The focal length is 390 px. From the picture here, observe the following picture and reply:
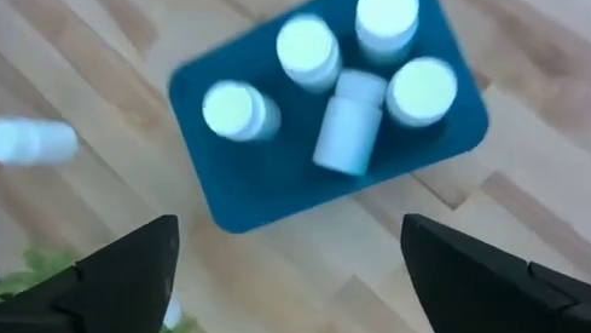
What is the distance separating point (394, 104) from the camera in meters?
0.246

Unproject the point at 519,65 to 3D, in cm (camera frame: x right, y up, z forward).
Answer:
(15.8, 7.1, 29.2)

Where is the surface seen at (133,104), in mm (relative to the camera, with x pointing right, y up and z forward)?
(-151, 57, 354)

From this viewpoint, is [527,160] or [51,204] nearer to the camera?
[527,160]

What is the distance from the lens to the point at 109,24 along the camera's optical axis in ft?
1.171

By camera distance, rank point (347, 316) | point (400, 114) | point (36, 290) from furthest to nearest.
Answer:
point (347, 316), point (400, 114), point (36, 290)

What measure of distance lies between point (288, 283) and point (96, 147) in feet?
0.728

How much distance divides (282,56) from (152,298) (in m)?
0.197

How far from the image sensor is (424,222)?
0.102 m

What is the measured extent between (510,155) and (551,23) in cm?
9.5

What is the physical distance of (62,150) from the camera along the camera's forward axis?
13.87 inches

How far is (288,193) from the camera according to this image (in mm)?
327

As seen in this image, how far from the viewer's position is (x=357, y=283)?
1.047ft

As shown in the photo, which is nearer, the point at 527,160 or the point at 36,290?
the point at 36,290

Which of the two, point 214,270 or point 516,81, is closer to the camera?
point 516,81

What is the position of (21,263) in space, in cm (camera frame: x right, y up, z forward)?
(-28.6, -10.1, 38.4)

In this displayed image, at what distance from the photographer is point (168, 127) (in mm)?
348

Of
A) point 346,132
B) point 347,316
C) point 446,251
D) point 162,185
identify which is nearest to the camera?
point 446,251

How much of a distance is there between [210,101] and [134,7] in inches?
6.45

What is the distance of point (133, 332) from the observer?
0.242 feet

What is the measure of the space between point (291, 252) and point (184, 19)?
0.223 meters

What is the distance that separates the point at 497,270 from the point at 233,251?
0.930 ft

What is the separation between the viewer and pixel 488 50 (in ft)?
0.969
